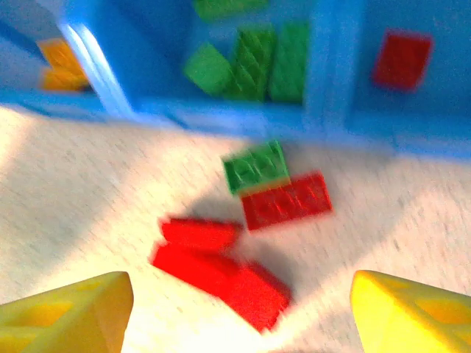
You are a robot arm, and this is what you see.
Question: If a robot used the red lego @ x=302, y=198's position as its estimate of where the green lego @ x=208, y=69 is, which way would that estimate be off in the image, left or right?
Answer: right

Question: Relative to the red lego @ x=302, y=198, does the gripper go toward or away from it when sliding slightly right in the camera's view?
Answer: toward

